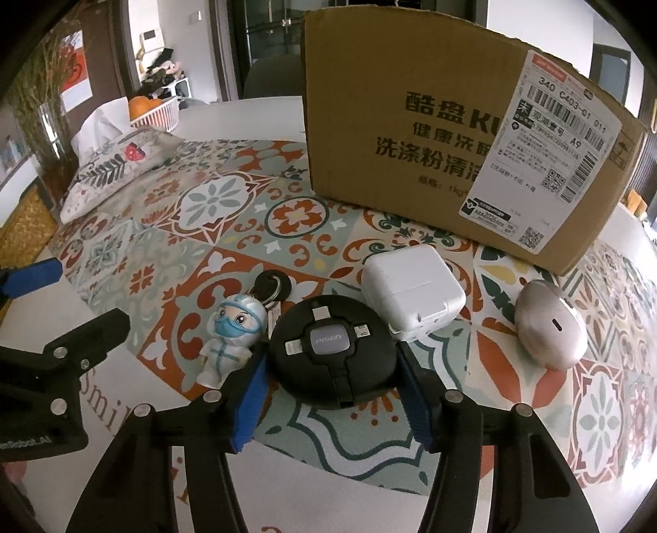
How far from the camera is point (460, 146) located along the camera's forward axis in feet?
0.388

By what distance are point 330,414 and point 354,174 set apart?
0.499ft

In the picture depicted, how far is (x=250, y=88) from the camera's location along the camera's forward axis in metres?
0.547

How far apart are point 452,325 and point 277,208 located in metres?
0.158

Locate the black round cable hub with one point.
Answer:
[329,349]

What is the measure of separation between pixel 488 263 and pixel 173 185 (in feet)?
1.083

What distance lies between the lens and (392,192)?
0.546 ft

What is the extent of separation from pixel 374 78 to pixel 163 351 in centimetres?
20.1

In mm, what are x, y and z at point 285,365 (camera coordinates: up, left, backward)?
(-34, 19, -99)

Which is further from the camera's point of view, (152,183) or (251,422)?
(152,183)

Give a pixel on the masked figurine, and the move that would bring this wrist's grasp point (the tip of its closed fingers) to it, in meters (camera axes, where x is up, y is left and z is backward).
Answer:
(230, 340), offset (0.010, 0.047, 0.022)

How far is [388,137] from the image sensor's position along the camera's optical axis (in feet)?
0.442

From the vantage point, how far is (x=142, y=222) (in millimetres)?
203

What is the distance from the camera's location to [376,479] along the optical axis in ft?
0.288

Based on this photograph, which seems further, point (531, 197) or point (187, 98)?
point (187, 98)

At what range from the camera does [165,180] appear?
0.832 ft

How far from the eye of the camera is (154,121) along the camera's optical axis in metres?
0.344

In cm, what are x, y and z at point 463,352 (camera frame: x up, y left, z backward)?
(-3.9, -7.3, -12.3)

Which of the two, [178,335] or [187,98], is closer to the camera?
[178,335]
